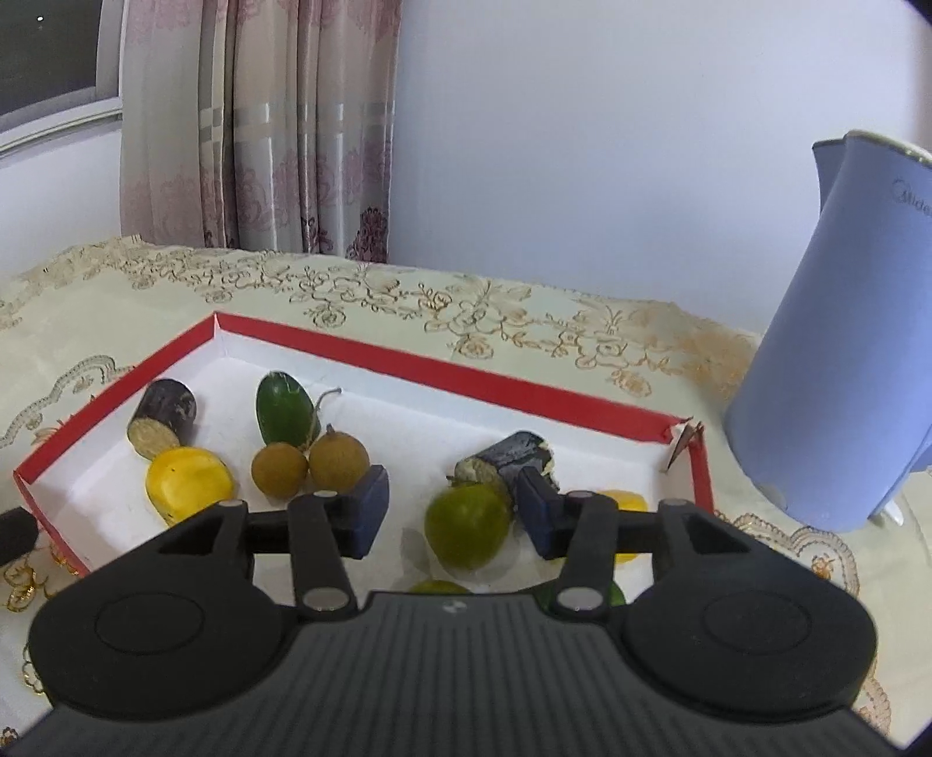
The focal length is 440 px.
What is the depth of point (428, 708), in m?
0.037
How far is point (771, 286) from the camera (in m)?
0.696
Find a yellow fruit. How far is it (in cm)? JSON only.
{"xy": [186, 479], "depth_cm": 16.1}
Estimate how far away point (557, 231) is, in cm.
92.9
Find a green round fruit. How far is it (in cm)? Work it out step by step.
Location: (467, 522)
Opposite edges: (424, 526), (509, 526)
Apparent size = 509 - 424 = 85 px
Physical size ≈ 3.3 cm
Distance = focal length · physical size / apparent size = 440 · 3.3 / 85 = 17.1 cm
